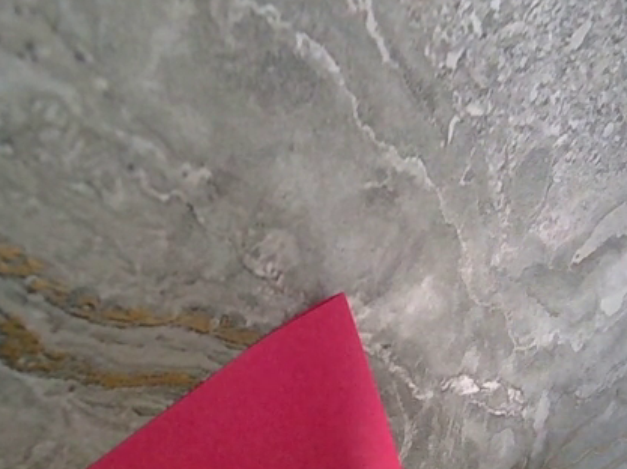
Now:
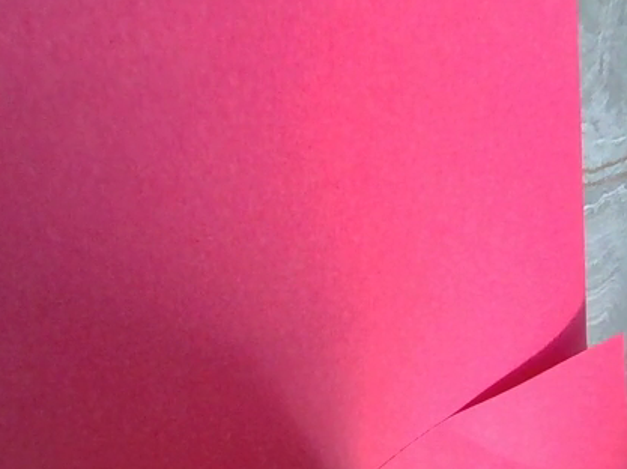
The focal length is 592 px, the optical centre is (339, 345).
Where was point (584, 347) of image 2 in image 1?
out of view
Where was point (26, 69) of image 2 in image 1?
out of view
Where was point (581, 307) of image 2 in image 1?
out of view
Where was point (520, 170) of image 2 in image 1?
out of view
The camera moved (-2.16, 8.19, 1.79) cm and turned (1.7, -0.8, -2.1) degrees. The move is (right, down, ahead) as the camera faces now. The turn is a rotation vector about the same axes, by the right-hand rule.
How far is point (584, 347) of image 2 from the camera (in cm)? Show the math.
In image 1: out of view, so can't triangulate
Depth by eye ≈ 12.1 cm
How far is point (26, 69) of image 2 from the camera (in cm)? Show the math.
In image 1: out of view, so can't triangulate
Depth by eye ≈ 4.7 cm
